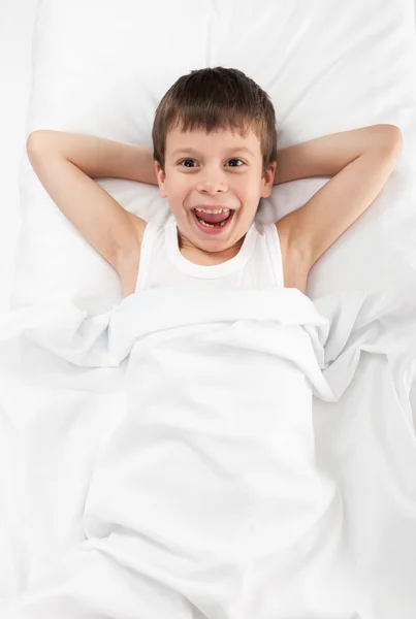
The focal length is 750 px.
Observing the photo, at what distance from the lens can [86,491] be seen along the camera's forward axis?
1069mm

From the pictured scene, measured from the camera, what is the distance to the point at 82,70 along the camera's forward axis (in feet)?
4.75

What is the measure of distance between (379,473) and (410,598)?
172 millimetres

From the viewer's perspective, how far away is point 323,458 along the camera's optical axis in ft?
3.63

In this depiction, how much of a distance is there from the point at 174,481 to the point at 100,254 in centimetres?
48

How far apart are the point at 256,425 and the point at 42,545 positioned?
339 mm

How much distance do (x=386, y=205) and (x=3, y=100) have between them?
0.95 metres

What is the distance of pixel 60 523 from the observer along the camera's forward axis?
3.43 feet

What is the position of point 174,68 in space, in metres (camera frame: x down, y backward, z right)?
(-0.47, -1.44, -0.06)

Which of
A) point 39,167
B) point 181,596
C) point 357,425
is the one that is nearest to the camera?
point 181,596

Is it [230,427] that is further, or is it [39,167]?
[39,167]

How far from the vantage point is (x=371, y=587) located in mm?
963

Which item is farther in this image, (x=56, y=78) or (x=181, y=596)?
(x=56, y=78)

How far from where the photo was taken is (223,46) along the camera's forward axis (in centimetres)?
146

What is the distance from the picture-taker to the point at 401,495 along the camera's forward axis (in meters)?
1.02

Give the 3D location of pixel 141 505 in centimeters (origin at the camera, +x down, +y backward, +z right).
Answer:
(26, -98, -9)

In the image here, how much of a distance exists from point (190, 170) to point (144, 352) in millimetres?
317

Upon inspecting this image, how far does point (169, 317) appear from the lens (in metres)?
1.11

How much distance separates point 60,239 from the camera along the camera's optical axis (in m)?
1.32

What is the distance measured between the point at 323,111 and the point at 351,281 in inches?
13.5

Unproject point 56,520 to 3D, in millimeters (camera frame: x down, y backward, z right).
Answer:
(297, -1049, -214)

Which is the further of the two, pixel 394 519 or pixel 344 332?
pixel 344 332

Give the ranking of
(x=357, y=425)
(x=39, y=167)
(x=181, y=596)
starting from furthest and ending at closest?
1. (x=39, y=167)
2. (x=357, y=425)
3. (x=181, y=596)
